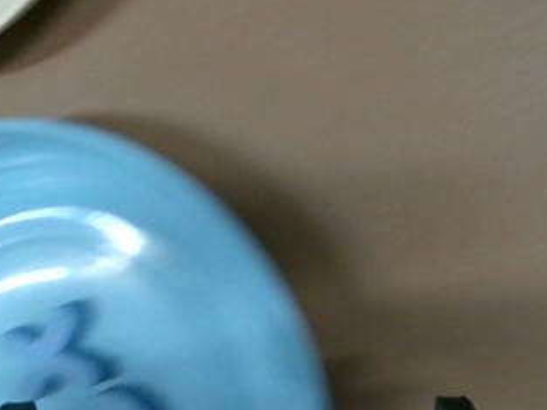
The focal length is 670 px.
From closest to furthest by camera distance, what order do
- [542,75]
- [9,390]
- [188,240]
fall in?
1. [542,75]
2. [188,240]
3. [9,390]

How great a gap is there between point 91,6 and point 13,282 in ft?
0.32

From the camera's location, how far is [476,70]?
0.630 feet

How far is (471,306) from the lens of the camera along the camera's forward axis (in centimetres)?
19.9

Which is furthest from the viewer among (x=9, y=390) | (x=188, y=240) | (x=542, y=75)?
(x=9, y=390)

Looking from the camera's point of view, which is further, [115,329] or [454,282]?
[115,329]

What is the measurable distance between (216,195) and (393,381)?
79 millimetres

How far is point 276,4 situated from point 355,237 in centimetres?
7.6

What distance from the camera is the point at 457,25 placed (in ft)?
0.63

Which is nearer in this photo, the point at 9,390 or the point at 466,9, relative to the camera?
the point at 466,9

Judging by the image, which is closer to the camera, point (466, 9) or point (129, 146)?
point (466, 9)

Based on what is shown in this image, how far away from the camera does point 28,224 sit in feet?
0.74

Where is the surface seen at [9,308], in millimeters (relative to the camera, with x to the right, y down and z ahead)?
(-91, 35, 234)

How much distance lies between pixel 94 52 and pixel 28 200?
0.05 meters

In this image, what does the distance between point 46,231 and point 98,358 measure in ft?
0.15

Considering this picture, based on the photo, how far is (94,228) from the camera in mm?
220

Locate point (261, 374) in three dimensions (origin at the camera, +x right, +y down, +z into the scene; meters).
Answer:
(-0.004, 0.051, 0.206)

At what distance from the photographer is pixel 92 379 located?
22.5cm

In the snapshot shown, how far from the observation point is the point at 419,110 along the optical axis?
0.647 feet

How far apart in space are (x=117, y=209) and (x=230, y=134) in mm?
43

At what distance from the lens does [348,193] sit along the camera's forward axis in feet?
0.67

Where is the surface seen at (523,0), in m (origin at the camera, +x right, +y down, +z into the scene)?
(0.071, -0.058, 0.187)

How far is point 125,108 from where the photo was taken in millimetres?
221
